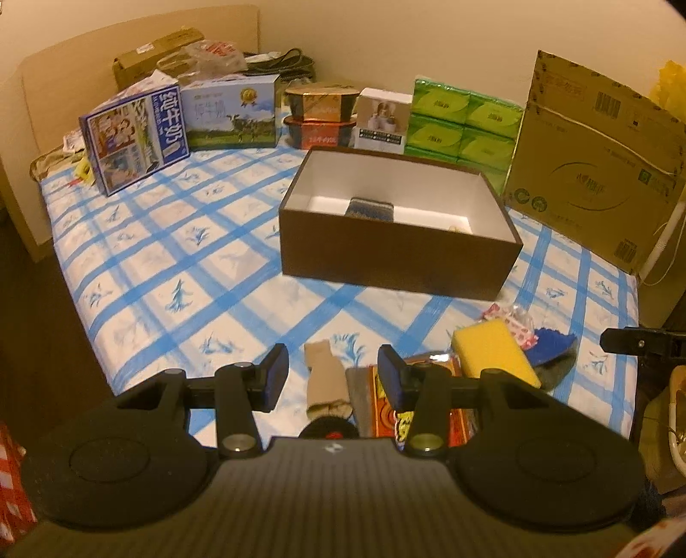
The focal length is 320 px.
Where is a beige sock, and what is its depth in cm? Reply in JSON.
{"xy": [327, 388], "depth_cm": 33.3}
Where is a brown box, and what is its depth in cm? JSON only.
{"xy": [451, 241], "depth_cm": 39.6}
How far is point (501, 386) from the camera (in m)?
0.081
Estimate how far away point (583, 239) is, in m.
0.583
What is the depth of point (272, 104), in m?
0.770
